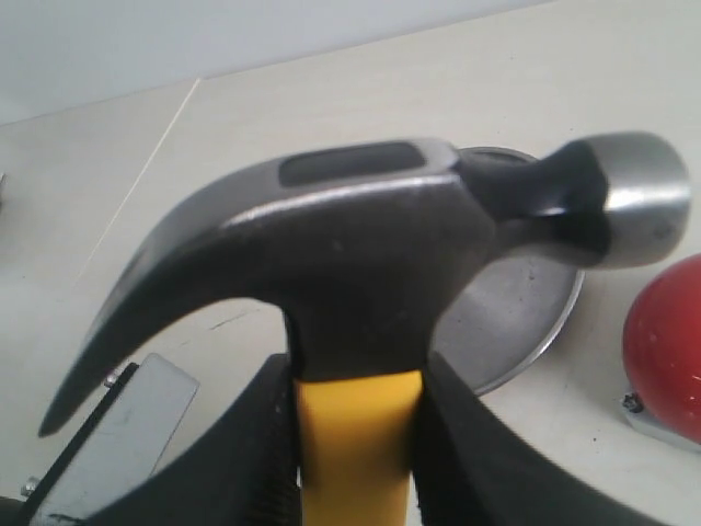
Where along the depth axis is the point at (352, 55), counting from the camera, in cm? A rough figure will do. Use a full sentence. Seen from the camera, the point at (352, 55) lies at a depth of 63 cm.
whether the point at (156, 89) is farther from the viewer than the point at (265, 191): Yes
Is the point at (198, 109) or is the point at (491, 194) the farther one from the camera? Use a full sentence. Between the point at (198, 109) and the point at (491, 194), the object deeper in the scene is the point at (198, 109).
